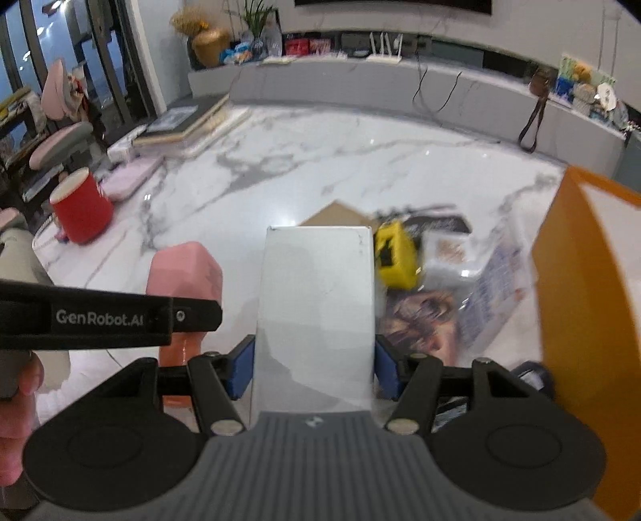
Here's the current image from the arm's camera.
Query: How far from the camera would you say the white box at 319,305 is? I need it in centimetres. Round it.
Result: 13cm
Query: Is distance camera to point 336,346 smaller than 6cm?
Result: No
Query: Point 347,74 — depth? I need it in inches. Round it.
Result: 58in
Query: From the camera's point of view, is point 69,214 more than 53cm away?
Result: No
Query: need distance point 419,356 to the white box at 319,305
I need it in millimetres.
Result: 50mm
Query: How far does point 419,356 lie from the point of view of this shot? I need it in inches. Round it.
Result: 4in
